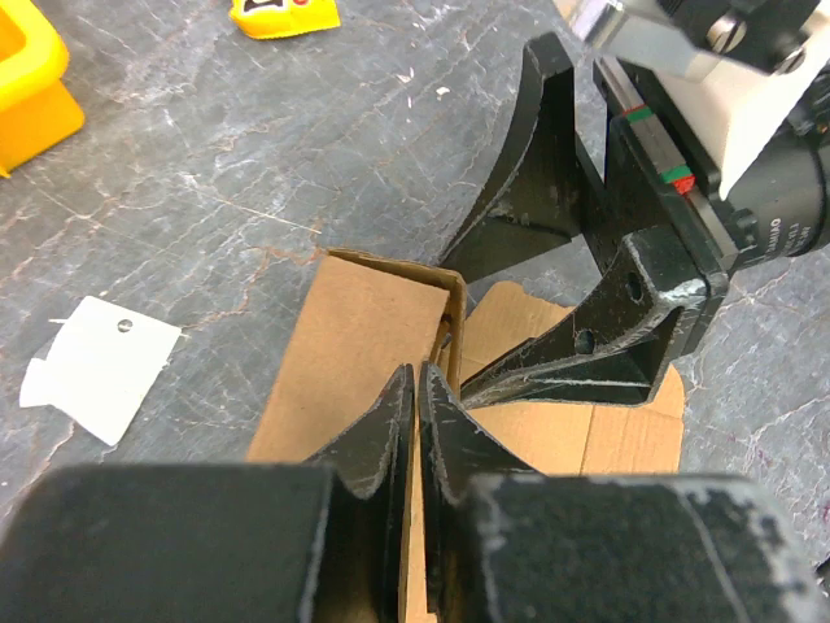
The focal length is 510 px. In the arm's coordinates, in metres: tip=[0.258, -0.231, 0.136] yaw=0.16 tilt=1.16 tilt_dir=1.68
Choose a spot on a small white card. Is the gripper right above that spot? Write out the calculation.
Small white card: at (108, 356)
Where the gripper would land: (391, 416)
Error right in the picture: about -0.143 m
Error up in the picture: about 0.028 m
Picture right, in the arm's axes = (cos(yaw), sin(yaw)) = (cos(0.16), sin(0.16)) = (0.987, 0.159)
Picture up, in the arm's axes = (-sin(yaw), cos(yaw)) = (-0.159, 0.987)
Move = error right * picture right + error up * picture up = -0.143 * (0.987, 0.159) + 0.028 * (-0.159, 0.987) = (-0.146, 0.005) m
Target = tip + move = (0.258, -0.231) + (-0.146, 0.005) = (0.112, -0.226) m
Distance to move = sqrt((-0.146)^2 + 0.005^2) = 0.146 m
Lined up (within 0.02 m)? 0.146 >= 0.02, so no
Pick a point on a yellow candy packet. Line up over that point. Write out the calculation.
Yellow candy packet: at (254, 22)
Where the gripper would land: (391, 416)
Error right in the picture: about -0.086 m
Error up in the picture: about 0.228 m
Picture right, in the arm's axes = (cos(yaw), sin(yaw)) = (cos(0.16), sin(0.16)) = (0.987, 0.159)
Picture up, in the arm's axes = (-sin(yaw), cos(yaw)) = (-0.159, 0.987)
Move = error right * picture right + error up * picture up = -0.086 * (0.987, 0.159) + 0.228 * (-0.159, 0.987) = (-0.121, 0.211) m
Target = tip + move = (0.258, -0.231) + (-0.121, 0.211) = (0.137, -0.020) m
Distance to move = sqrt((-0.121)^2 + 0.211^2) = 0.243 m
Lined up before the move (within 0.02 m)? 0.243 >= 0.02, so no
